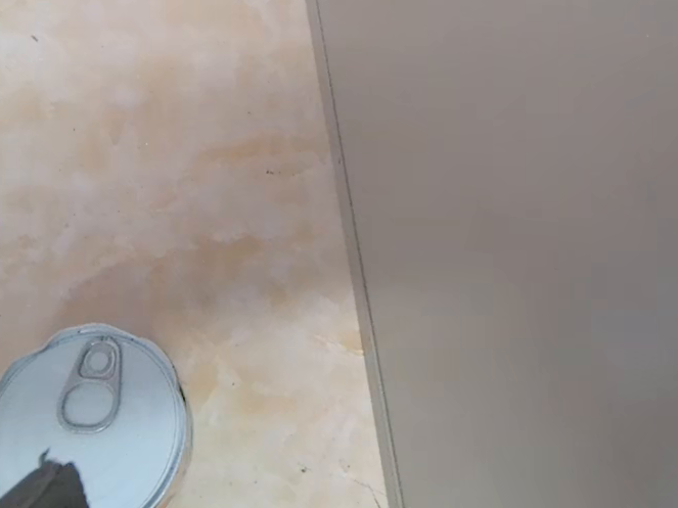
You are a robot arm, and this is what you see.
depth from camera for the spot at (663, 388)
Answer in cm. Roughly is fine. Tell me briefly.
Depth: 12 cm.

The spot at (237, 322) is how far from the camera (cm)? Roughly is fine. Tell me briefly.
The spot at (237, 322) sits about 36 cm away.

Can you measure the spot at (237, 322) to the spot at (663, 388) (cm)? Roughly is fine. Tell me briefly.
Around 26 cm.

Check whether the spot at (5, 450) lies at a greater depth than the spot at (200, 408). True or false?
False

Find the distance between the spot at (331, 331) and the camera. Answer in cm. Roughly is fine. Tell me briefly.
Depth: 37 cm.

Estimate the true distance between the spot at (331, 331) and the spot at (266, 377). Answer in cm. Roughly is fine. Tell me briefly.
That's roughly 4 cm.

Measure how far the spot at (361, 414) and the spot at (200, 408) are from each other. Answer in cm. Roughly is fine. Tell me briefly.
It comes to 8 cm.

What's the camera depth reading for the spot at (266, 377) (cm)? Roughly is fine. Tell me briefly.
The depth is 35 cm.

